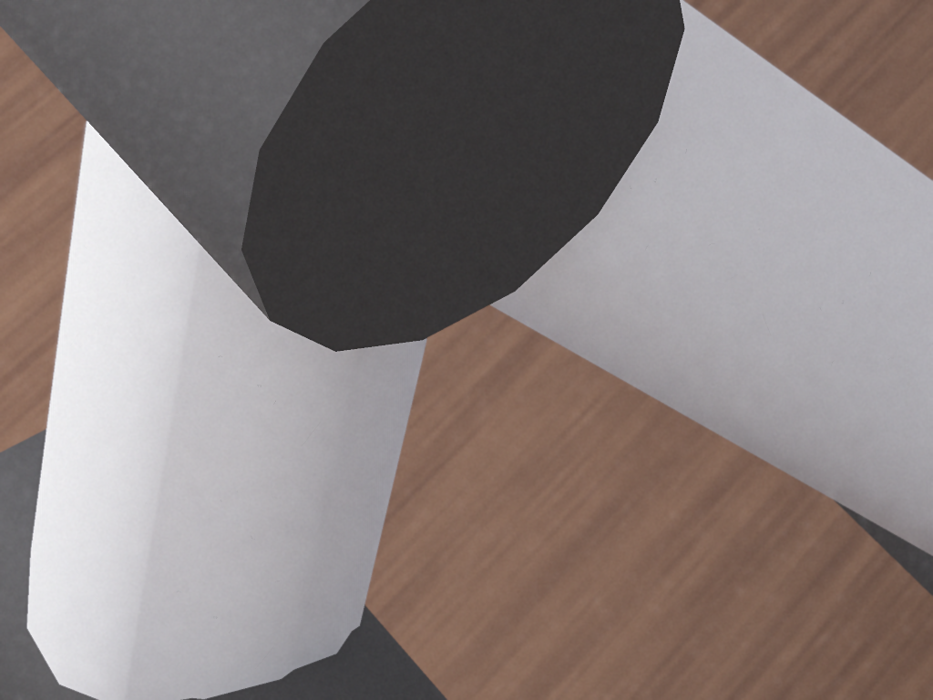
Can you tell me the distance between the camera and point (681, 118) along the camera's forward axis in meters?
0.62

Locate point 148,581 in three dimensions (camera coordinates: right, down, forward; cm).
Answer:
(-7.0, 5.1, 65.5)

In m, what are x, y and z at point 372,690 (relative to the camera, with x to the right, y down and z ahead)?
(-0.022, 0.078, 0.687)

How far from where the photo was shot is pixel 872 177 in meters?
0.68

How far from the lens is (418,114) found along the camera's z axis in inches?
21.79

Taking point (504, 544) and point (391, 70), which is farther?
point (504, 544)

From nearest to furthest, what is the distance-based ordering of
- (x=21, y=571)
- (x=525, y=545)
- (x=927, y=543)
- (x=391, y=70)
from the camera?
(x=391, y=70)
(x=21, y=571)
(x=927, y=543)
(x=525, y=545)

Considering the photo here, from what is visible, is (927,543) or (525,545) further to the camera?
(525,545)

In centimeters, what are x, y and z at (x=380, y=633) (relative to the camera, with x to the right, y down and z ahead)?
(-2.1, 6.8, 71.8)

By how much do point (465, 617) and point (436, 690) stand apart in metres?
0.17

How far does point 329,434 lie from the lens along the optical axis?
0.63 metres

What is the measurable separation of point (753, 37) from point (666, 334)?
42.7 cm

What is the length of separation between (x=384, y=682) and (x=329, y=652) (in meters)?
0.01

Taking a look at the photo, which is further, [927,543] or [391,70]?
[927,543]

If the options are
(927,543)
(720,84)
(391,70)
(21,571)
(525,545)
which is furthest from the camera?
(525,545)

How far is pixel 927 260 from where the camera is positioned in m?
0.69

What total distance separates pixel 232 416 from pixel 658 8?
125 mm

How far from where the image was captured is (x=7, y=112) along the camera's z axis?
1.03 metres

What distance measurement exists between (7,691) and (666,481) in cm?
28.1

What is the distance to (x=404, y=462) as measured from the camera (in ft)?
3.04

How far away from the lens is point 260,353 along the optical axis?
0.61 metres

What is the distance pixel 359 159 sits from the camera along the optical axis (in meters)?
0.55

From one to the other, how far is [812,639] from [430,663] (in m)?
0.11
